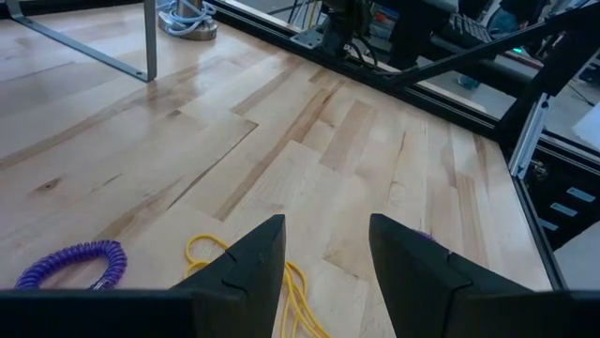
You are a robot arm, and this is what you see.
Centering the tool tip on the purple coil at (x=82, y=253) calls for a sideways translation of 15 centimetres to the left.
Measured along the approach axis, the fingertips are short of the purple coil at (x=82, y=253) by 7 centimetres.
